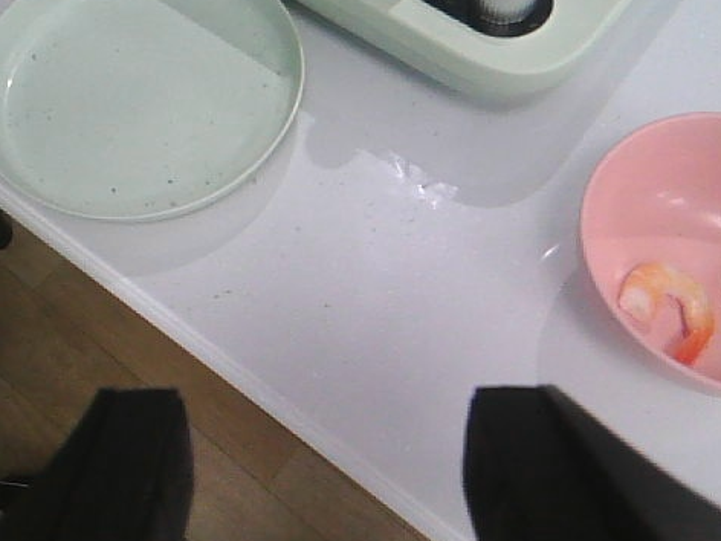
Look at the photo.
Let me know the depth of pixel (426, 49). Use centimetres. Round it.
38cm

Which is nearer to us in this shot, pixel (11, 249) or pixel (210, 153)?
pixel (210, 153)

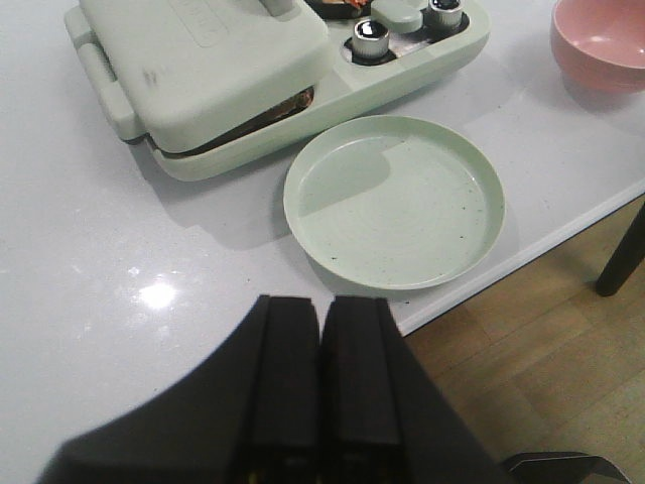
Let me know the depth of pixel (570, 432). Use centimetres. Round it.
104cm

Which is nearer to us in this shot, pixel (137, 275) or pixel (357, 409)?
pixel (357, 409)

